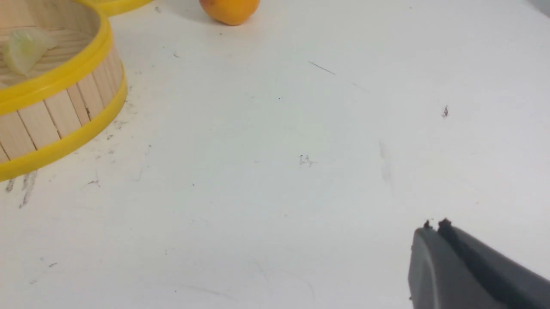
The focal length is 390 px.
[request] How much more remote from the camera is the spot at x=312, y=87 than the spot at x=67, y=72?
[reply] roughly 11.1 centimeters
[request] how far is it the spot at x=233, y=73 to the spot at x=312, y=87
[reply] roughly 8.7 centimeters
[request] Is the spot at x=197, y=183 or the spot at x=233, y=73 the nearer one?
[reply] the spot at x=197, y=183
